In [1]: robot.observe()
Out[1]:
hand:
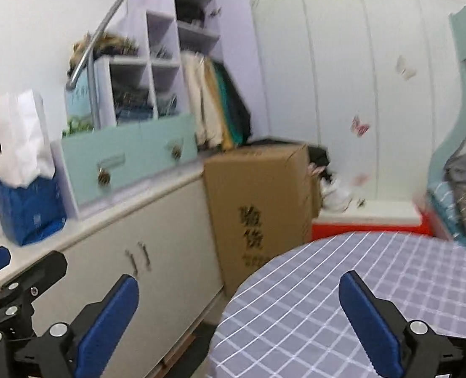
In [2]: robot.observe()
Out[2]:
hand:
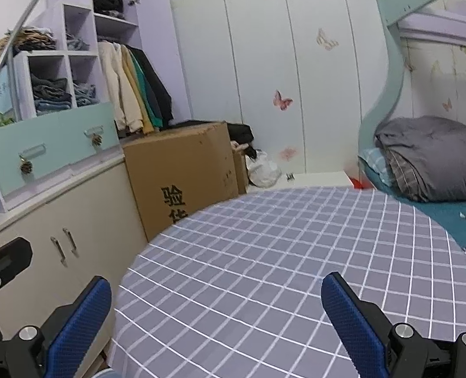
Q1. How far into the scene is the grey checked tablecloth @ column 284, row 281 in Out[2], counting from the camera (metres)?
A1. 0.35

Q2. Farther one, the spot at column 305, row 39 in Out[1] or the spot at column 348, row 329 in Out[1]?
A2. spot at column 305, row 39 in Out[1]

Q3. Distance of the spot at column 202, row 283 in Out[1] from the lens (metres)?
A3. 1.27

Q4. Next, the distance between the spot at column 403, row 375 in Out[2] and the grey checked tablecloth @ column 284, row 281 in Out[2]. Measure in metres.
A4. 0.31

